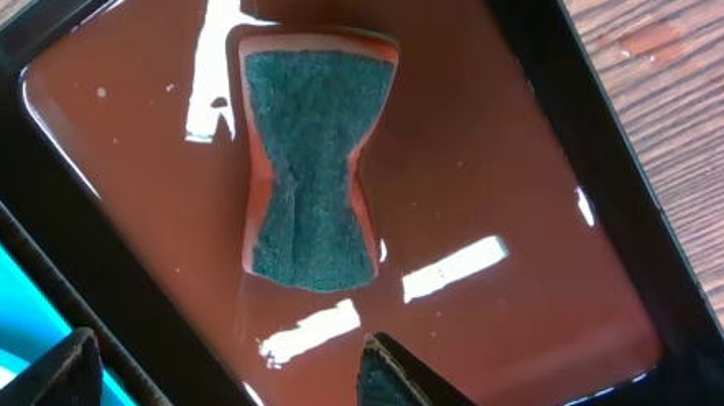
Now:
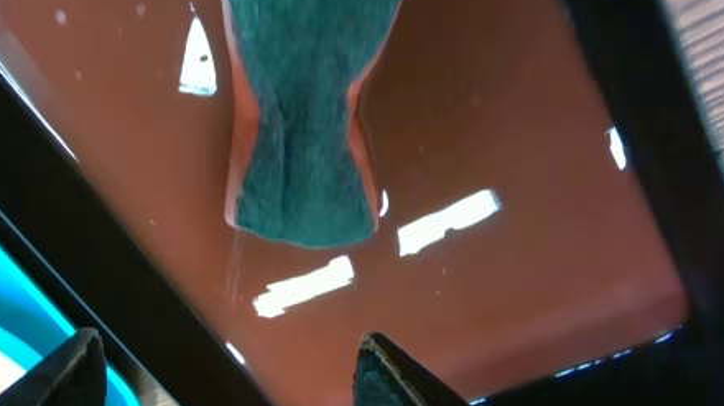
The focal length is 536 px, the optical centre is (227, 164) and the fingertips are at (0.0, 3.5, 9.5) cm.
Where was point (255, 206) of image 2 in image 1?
[270, 255]
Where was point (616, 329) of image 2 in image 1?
[599, 368]
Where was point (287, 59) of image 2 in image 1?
[297, 131]
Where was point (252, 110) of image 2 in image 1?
[267, 172]
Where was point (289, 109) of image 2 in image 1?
[298, 172]
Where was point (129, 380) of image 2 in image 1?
out of view
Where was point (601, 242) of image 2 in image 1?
[579, 289]
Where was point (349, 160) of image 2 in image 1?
[351, 215]
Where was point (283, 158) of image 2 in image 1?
[294, 214]
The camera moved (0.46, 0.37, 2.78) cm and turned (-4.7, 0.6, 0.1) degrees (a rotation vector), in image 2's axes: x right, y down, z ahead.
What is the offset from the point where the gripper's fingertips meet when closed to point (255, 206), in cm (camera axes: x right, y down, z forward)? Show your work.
In image 1: (270, 255)
Lens distortion: small
Without the rotation = (270, 255) rotated by (4.7, -0.6, -0.1) degrees = (264, 210)
Shift in x = 264 - 255 = 9 px, too small to triangulate
Depth by eye ≈ 16.8 cm
Right of the camera = (x - centre x) * depth / focal length = (255 - 227) * 16.8 / 536 = 0.9 cm
Down from the camera = (y - centre y) * depth / focal length = (206 - 164) * 16.8 / 536 = 1.3 cm
Offset = (right, down, depth) - fingertips = (0.9, 1.3, 16.8) - (0.0, 3.5, 9.5) = (0.9, -2.2, 7.3) cm
Is that point where the fingertips would close? no
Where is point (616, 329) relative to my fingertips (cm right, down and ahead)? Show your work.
In image 1: (599, 368)
Lens distortion: small
Without the rotation = (599, 368) rotated by (4.7, -0.6, -0.1) degrees = (581, 317)
Shift in x = 581 - 616 = -35 px
Pixels from centre = 581 - 227 = 354 px
Depth = (focal length * move right - pixels from centre * move ahead) / shift = (536 * 0.46 - 354 * 2.78) / (-35) = (246.56 - 984.12) / (-35) = -737.56 / (-35) = 21.1 cm
Right of the camera ≈ 15.5 cm
Down from the camera ≈ 6.6 cm
Offset = (right, down, depth) - fingertips = (15.5, 6.6, 21.1) - (0.0, 3.5, 9.5) = (15.5, 3.1, 11.6) cm
Is that point where the fingertips would close? no
